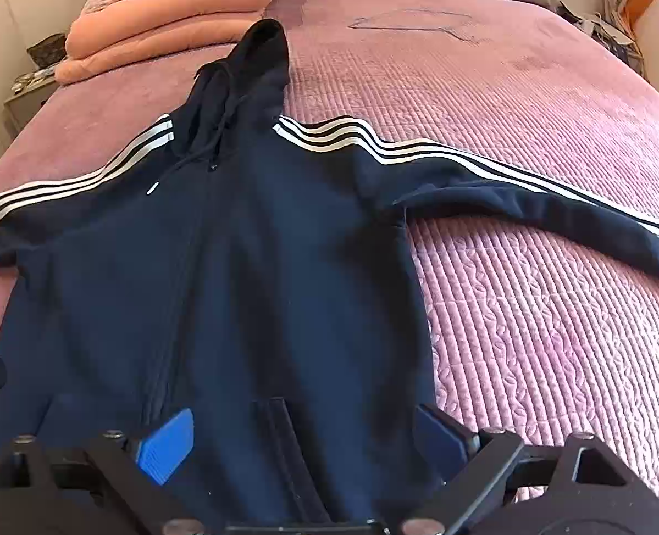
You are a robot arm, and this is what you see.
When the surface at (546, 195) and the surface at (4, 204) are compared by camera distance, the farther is the surface at (4, 204).
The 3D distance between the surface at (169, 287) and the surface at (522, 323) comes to 34.7 centimeters.
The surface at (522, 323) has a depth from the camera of 35.0 centimeters.
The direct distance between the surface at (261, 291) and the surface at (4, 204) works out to 49.9 centimeters.
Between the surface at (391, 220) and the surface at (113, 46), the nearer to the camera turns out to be the surface at (391, 220).
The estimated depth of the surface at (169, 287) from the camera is 39.8 centimeters.
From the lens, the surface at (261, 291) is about 37.9 centimeters away.
